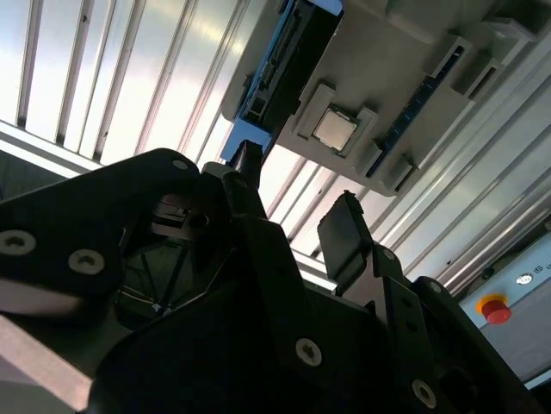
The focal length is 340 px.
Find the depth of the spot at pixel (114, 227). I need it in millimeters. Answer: Roughly 76 millimeters.
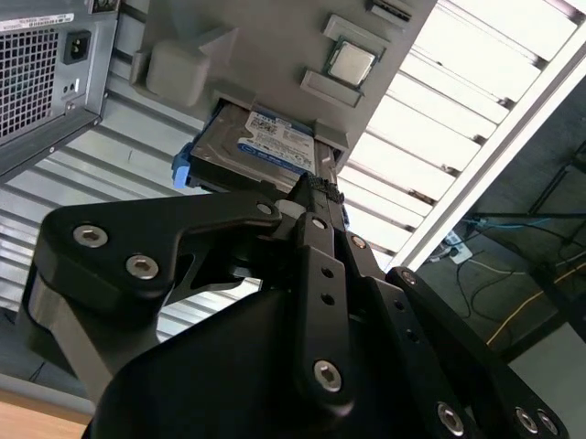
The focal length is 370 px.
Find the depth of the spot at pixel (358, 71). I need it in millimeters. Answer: Roughly 316 millimeters.
